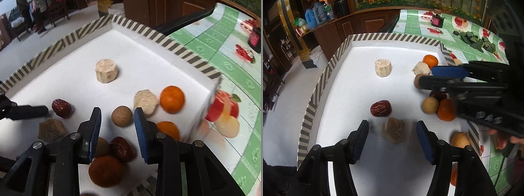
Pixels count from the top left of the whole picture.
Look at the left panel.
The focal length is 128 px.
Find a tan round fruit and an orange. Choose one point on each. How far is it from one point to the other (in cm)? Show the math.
Tan round fruit: at (122, 116), depth ~ 12.6 cm
Orange: at (172, 98), depth ~ 12.7 cm
Gap in the image plane ~ 5.7 cm
Depth gap = 12.7 - 12.6 = 0.1 cm
Distance = sqrt(gap in the image plane**2 + depth gap**2) = sqrt(5.7**2 + 0.1**2) = 5.7 cm
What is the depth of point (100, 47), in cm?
22.4
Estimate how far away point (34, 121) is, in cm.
15.0
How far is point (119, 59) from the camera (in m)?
0.201
